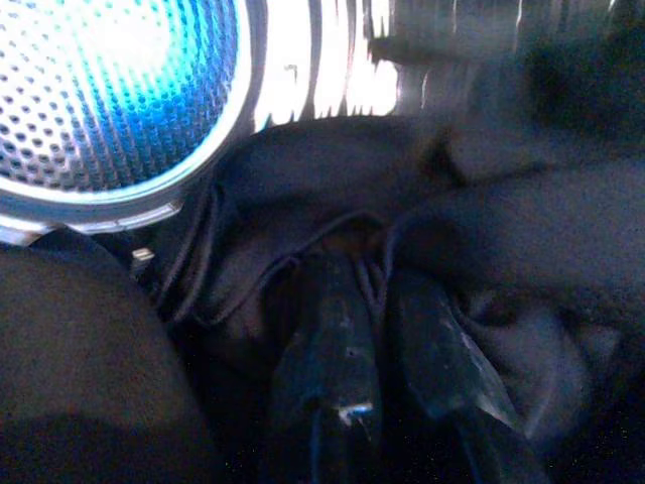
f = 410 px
What's the depth of the spot at (x=464, y=207) in this frame?
(A) 34 mm
(B) 71 mm
Answer:
(B) 71 mm
Please determine whether the spot at (x=366, y=235) is closer to the camera than the spot at (x=34, y=201).
(A) Yes
(B) No
Answer:
(A) Yes
What is the distance between the camera and the spot at (x=589, y=356)?
(A) 27 mm
(B) 92 mm
(C) 49 mm
Answer:
(B) 92 mm
Depth reading at the spot at (x=273, y=75)?
(A) 222 mm
(B) 456 mm
(C) 936 mm
Answer:
(B) 456 mm
whats closer to the camera the spot at (x=481, y=198) or the spot at (x=198, y=39)
(A) the spot at (x=481, y=198)
(B) the spot at (x=198, y=39)
Answer:
(A) the spot at (x=481, y=198)
